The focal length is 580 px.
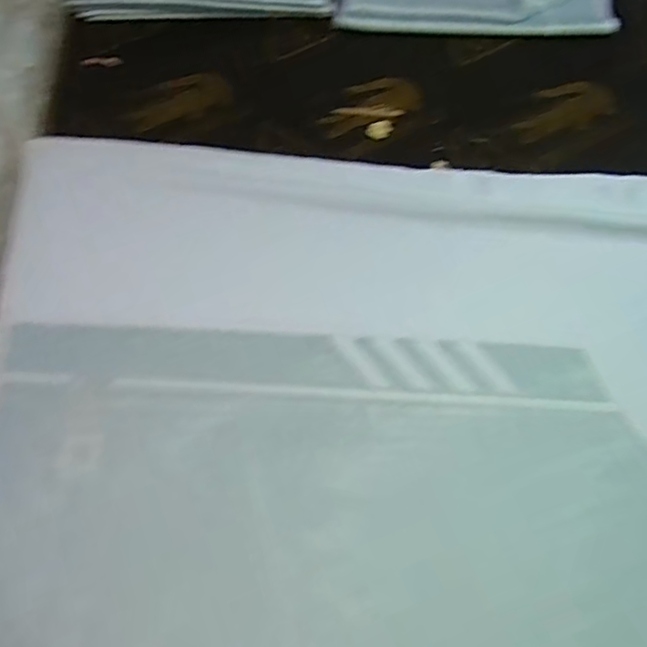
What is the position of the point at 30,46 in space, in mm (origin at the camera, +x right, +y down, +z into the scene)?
(-344, -326, 647)

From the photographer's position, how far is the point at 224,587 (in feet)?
1.57

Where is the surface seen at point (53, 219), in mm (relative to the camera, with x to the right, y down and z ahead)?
(-265, -102, 548)

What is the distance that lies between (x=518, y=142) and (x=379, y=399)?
0.30 m

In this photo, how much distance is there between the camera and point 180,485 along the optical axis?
1.633 feet

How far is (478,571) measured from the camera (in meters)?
0.50

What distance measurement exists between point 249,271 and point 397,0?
330mm

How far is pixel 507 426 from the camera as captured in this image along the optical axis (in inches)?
20.82

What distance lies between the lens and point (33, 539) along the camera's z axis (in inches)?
18.80

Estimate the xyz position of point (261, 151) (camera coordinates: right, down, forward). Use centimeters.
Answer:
(-6.4, -17.6, 58.3)

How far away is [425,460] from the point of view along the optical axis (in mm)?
520

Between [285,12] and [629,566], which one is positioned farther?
[285,12]

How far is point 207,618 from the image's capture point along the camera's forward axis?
0.47 meters

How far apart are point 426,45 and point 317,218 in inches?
8.87

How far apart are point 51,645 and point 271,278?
14.76 inches

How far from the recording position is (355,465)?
1.674 feet

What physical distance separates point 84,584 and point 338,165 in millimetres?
439

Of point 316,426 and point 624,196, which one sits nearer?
point 316,426

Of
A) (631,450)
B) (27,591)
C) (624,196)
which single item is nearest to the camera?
(27,591)

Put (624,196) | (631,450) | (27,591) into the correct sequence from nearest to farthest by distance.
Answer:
(27,591), (631,450), (624,196)

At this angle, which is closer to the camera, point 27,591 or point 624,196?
point 27,591

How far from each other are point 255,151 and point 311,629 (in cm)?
43.6

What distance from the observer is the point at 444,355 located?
1.761ft
